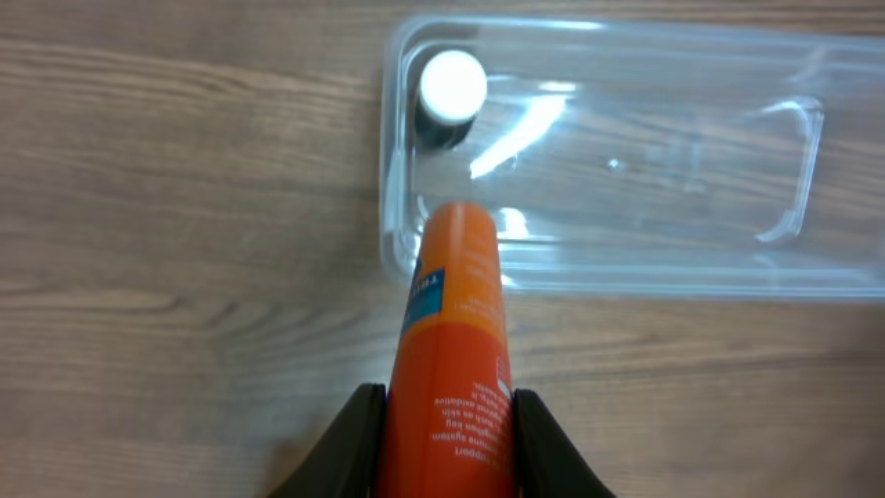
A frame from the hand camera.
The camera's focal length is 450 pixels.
Estimate the offset from the camera to the orange tube in cm, expressed along x forward, y right, z up.
[6.8, 0.0, -3.1]
